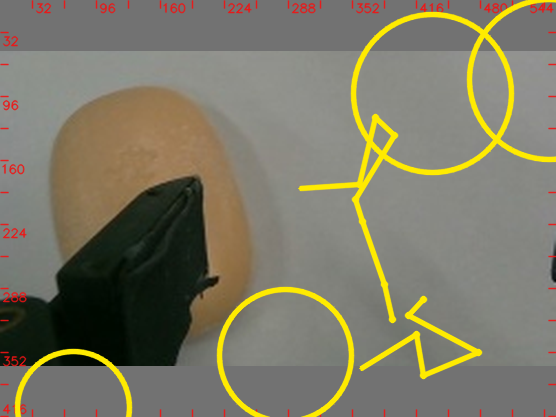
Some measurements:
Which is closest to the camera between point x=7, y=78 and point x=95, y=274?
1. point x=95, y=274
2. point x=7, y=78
1.
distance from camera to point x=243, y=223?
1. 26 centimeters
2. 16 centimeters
2.
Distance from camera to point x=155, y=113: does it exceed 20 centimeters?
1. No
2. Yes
1.
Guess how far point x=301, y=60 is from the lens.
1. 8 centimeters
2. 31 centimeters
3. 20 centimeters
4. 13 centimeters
3.
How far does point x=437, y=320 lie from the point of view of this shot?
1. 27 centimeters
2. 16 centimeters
2.
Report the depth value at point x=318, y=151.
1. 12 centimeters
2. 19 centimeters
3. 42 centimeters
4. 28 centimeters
2.
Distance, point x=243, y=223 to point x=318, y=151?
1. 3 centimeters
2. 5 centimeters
2.
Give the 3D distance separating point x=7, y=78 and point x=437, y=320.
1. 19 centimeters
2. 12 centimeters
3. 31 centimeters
1.
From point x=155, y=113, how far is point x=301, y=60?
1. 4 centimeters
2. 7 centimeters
2.
